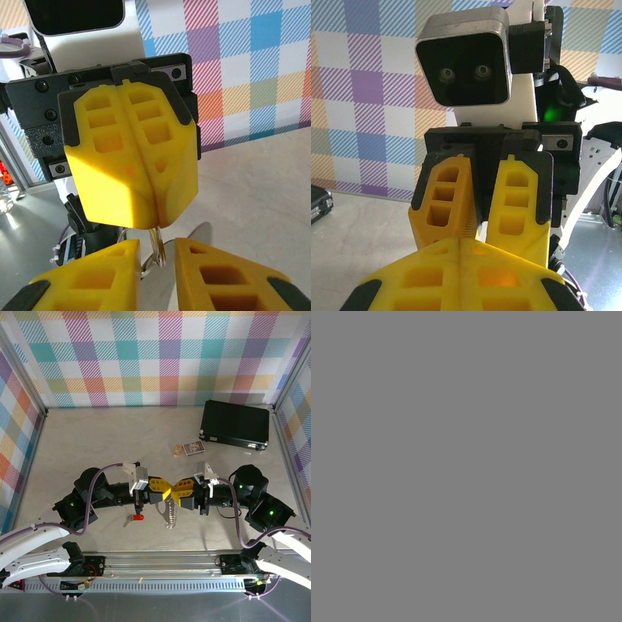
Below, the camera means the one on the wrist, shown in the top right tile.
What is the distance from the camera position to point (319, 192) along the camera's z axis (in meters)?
0.60

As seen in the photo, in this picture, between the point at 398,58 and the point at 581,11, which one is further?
the point at 398,58

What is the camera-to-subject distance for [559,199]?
0.16 metres

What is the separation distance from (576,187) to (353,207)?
2.112ft

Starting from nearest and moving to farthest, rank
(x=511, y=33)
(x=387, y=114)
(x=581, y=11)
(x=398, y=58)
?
(x=511, y=33) < (x=581, y=11) < (x=398, y=58) < (x=387, y=114)

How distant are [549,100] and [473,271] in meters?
0.21

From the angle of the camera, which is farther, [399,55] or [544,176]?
[399,55]

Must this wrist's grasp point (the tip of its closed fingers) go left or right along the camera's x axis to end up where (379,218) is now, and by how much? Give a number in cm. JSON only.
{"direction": "left", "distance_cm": 22.1}

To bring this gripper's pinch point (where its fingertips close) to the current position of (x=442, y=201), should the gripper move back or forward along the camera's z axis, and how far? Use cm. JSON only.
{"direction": "forward", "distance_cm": 2.8}

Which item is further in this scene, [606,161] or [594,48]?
[594,48]

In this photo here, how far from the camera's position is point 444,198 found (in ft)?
0.41

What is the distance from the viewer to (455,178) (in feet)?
0.44

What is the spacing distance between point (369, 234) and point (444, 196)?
53.5 centimetres

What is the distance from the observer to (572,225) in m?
0.41

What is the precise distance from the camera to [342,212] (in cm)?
64.8

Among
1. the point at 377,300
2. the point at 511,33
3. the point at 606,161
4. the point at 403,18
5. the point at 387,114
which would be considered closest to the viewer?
the point at 377,300

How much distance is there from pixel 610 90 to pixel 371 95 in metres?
0.58

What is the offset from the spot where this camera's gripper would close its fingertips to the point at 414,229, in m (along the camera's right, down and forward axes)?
(-0.021, -0.003, 0.020)

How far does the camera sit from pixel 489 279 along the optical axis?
0.07 meters

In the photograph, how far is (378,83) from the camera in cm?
67.2

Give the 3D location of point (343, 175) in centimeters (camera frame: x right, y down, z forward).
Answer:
(-39.3, 6.3, 79.8)

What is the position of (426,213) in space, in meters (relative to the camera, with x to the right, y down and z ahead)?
(-0.018, 0.027, 0.116)

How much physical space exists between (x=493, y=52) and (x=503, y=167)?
5.4 cm

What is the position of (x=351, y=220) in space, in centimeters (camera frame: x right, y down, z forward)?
(-28.8, 16.3, 62.3)

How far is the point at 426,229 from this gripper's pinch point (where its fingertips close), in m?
0.02

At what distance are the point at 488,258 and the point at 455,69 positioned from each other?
0.09m

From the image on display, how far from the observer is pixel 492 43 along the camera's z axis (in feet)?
0.36
